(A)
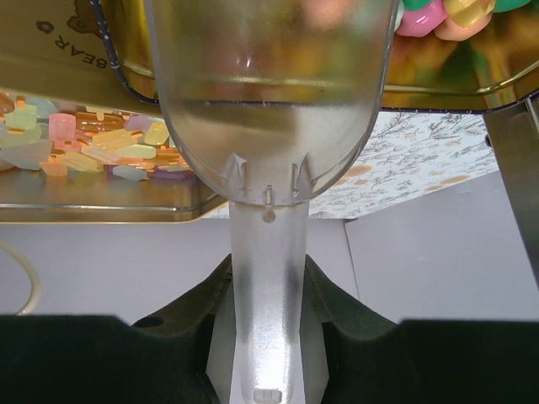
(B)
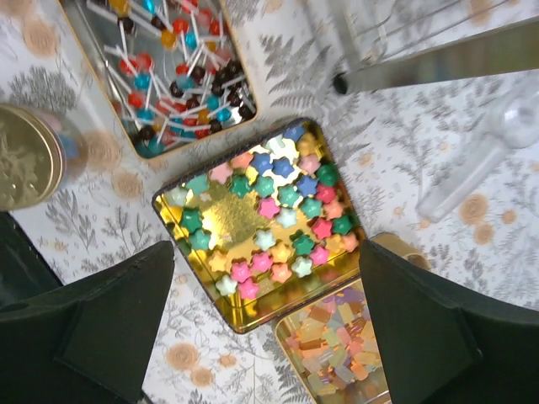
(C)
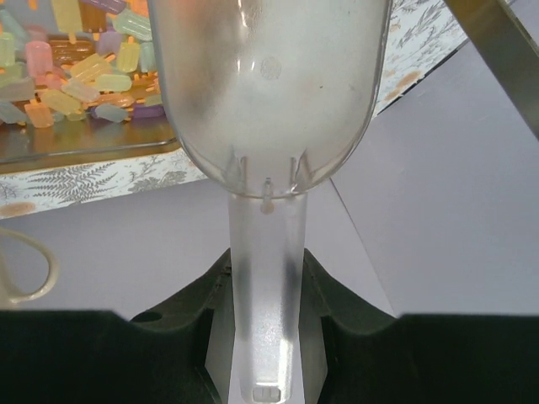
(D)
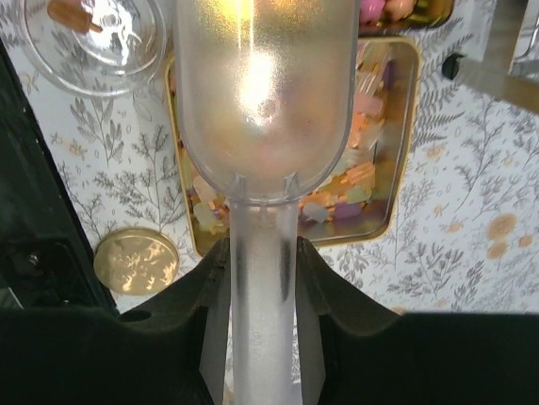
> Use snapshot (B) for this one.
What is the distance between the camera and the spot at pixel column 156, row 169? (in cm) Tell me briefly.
About 33.8 centimetres.
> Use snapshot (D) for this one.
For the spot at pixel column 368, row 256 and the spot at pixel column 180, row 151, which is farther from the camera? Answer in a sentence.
My answer is the spot at pixel column 368, row 256.
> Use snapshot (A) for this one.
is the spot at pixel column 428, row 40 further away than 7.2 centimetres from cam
Yes
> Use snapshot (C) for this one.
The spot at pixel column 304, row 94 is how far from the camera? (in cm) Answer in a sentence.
The camera is 8.2 centimetres from the spot at pixel column 304, row 94.
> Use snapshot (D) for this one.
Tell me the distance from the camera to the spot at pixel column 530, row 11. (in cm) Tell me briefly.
About 31.5 centimetres from the camera.
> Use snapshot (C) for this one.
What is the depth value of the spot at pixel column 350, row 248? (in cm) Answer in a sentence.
The spot at pixel column 350, row 248 sits about 74.5 centimetres away.
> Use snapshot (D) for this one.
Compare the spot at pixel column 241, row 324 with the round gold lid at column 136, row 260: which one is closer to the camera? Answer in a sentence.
The spot at pixel column 241, row 324 is closer to the camera.
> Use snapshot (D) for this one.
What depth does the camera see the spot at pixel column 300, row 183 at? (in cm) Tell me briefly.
12.7 centimetres from the camera.
